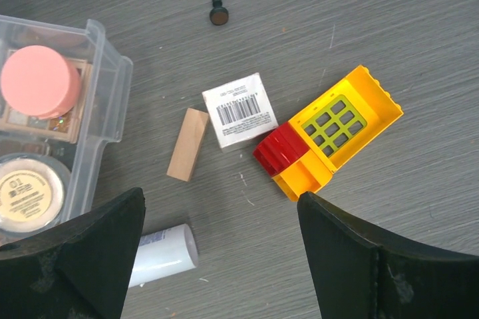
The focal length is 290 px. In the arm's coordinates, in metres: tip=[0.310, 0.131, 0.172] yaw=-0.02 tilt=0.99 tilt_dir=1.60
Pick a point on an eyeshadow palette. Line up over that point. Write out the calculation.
Eyeshadow palette: pixel (60, 127)
Going straight down, the gripper lands at: (234, 196)
Error right in the picture ~ -0.141 m
Error up in the picture ~ 0.057 m
Picture right, in the arm's axes = (cos(yaw), sin(yaw)) = (cos(-0.02), sin(-0.02)) = (1.000, -0.020)
Picture up, in the arm's axes = (-sin(yaw), cos(yaw)) = (0.020, 1.000)
Move = error right * picture right + error up * picture up = -0.141 * (1.000, -0.020) + 0.057 * (0.020, 1.000) = (-0.140, 0.060) m
Target = tip + move = (0.310, 0.131) + (-0.140, 0.060) = (0.170, 0.191) m
Length of the move = sqrt((-0.140)**2 + 0.060**2) = 0.152 m
Lined up to begin with (within 0.02 m)? 0.152 >= 0.02, so no
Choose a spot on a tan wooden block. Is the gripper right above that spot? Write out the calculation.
Tan wooden block: pixel (193, 129)
Going straight down, the gripper lands at: (234, 196)
Error right in the picture ~ -0.042 m
Error up in the picture ~ 0.070 m
Picture right, in the arm's axes = (cos(yaw), sin(yaw)) = (cos(-0.02), sin(-0.02)) = (1.000, -0.020)
Picture up, in the arm's axes = (-sin(yaw), cos(yaw)) = (0.020, 1.000)
Move = error right * picture right + error up * picture up = -0.042 * (1.000, -0.020) + 0.070 * (0.020, 1.000) = (-0.041, 0.071) m
Target = tip + move = (0.310, 0.131) + (-0.041, 0.071) = (0.269, 0.202) m
Length of the move = sqrt((-0.041)**2 + 0.071**2) = 0.082 m
Lined up (within 0.02 m)? 0.082 >= 0.02, so no
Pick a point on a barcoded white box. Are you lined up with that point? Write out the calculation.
Barcoded white box: pixel (238, 104)
Going straight down, the gripper lands at: (234, 196)
Error right in the picture ~ 0.006 m
Error up in the picture ~ 0.085 m
Picture right, in the arm's axes = (cos(yaw), sin(yaw)) = (cos(-0.02), sin(-0.02)) = (1.000, -0.020)
Picture up, in the arm's axes = (-sin(yaw), cos(yaw)) = (0.020, 1.000)
Move = error right * picture right + error up * picture up = 0.006 * (1.000, -0.020) + 0.085 * (0.020, 1.000) = (0.008, 0.085) m
Target = tip + move = (0.310, 0.131) + (0.008, 0.085) = (0.318, 0.216) m
Length of the move = sqrt(0.008**2 + 0.085**2) = 0.085 m
Lined up (within 0.02 m)? 0.085 >= 0.02, so no
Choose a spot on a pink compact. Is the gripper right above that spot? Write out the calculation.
Pink compact: pixel (40, 78)
Going straight down, the gripper lands at: (234, 196)
Error right in the picture ~ -0.143 m
Error up in the picture ~ 0.090 m
Picture right, in the arm's axes = (cos(yaw), sin(yaw)) = (cos(-0.02), sin(-0.02)) = (1.000, -0.020)
Picture up, in the arm's axes = (-sin(yaw), cos(yaw)) = (0.020, 1.000)
Move = error right * picture right + error up * picture up = -0.143 * (1.000, -0.020) + 0.090 * (0.020, 1.000) = (-0.141, 0.093) m
Target = tip + move = (0.310, 0.131) + (-0.141, 0.093) = (0.169, 0.224) m
Length of the move = sqrt((-0.141)**2 + 0.093**2) = 0.169 m
Lined up (within 0.02 m)? 0.169 >= 0.02, so no
